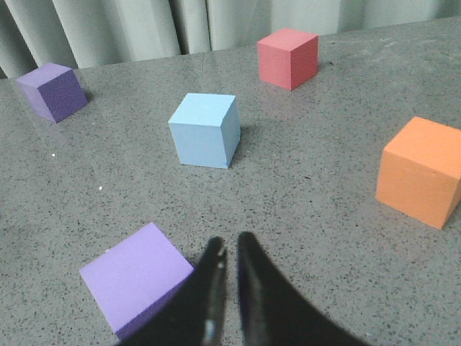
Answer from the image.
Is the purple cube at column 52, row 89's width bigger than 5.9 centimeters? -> yes
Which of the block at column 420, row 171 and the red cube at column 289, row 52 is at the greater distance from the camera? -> red cube
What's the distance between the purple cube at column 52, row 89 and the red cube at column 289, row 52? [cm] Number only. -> 33.4
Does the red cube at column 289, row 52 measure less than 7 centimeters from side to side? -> no
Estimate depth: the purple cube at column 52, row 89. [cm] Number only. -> 50.6
